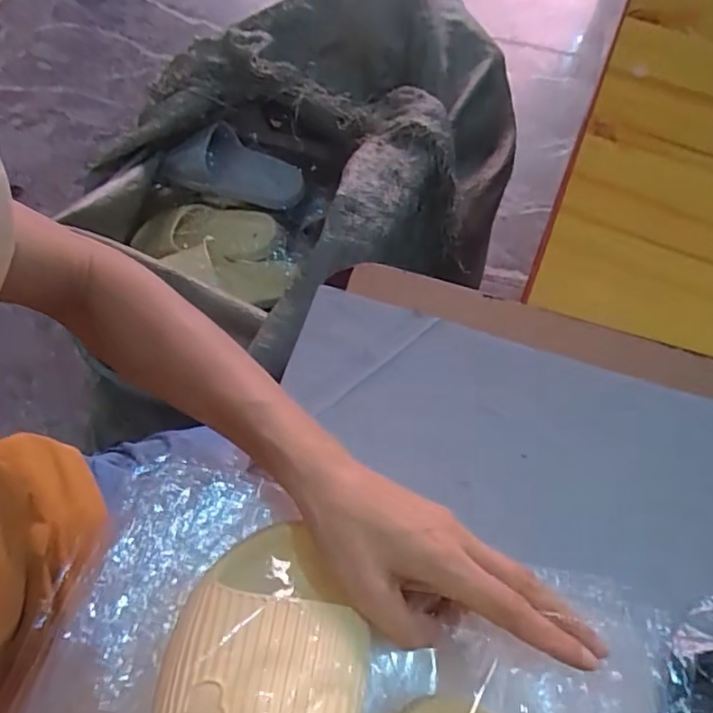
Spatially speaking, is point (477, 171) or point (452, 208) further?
point (477, 171)

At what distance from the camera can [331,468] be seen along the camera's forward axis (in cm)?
31.7

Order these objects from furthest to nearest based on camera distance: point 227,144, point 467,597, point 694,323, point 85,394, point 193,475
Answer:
1. point 85,394
2. point 227,144
3. point 694,323
4. point 193,475
5. point 467,597

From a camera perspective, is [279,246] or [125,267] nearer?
[125,267]

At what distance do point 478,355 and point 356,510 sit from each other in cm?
17.0

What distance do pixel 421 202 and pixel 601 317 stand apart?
0.379 m

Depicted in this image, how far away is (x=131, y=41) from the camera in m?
1.723

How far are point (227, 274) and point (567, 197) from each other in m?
0.573

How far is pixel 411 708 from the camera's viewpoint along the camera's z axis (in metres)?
0.316

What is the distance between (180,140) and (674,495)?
2.908ft

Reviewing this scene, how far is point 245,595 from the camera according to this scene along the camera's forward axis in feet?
0.999

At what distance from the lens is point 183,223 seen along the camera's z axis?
934 mm

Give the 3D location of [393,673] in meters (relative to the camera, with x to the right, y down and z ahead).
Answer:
(0.021, 0.181, 0.332)

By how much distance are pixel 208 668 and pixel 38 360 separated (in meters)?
1.154

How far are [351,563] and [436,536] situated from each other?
4.7 centimetres

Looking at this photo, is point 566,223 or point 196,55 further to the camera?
point 196,55

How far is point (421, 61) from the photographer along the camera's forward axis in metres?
0.918

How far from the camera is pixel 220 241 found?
0.940 meters

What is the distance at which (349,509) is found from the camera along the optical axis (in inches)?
12.08

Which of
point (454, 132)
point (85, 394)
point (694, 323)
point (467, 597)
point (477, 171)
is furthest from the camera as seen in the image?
point (85, 394)

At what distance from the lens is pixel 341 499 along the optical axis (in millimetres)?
309

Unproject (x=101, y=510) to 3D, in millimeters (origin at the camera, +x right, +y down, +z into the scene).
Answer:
(-212, 128, 485)

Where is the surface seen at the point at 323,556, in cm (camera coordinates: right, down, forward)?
(-1.7, 10.4, 30.2)
